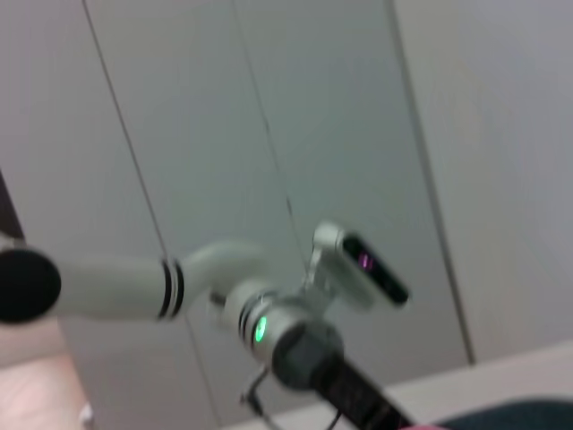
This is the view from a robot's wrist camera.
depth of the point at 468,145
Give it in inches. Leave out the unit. 40.2
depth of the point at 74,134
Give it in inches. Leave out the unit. 56.6
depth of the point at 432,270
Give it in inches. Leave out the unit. 54.2
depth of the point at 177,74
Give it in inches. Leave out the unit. 54.5
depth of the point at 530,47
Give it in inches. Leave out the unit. 28.1
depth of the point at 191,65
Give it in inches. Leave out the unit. 54.2
